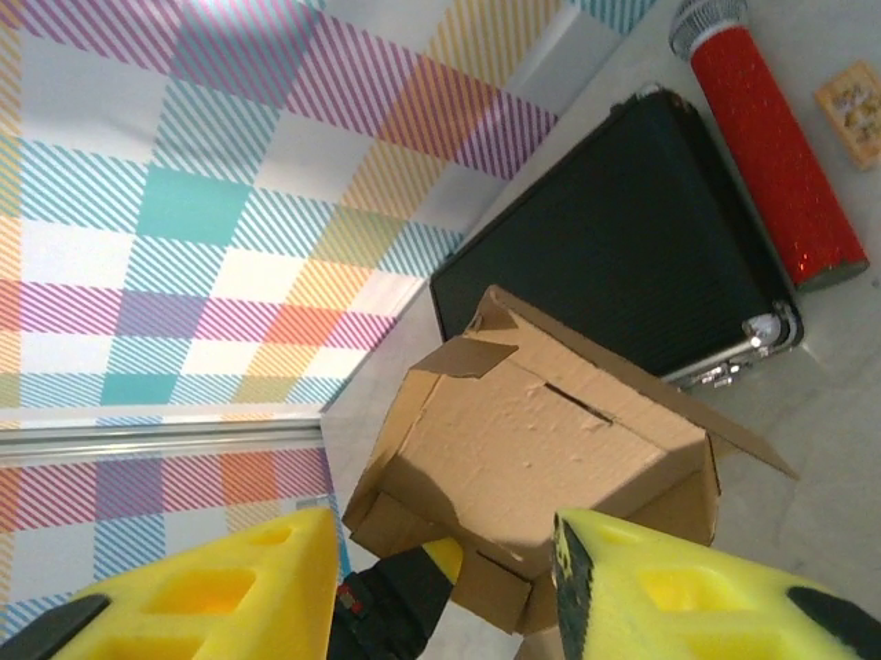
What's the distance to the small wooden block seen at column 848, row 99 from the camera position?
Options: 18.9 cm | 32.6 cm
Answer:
32.6 cm
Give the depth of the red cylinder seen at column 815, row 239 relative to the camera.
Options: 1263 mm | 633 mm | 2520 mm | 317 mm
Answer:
317 mm
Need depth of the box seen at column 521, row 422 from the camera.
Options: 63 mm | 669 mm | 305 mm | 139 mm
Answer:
305 mm
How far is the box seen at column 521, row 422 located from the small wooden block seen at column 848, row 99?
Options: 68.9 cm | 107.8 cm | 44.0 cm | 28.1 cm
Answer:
28.1 cm
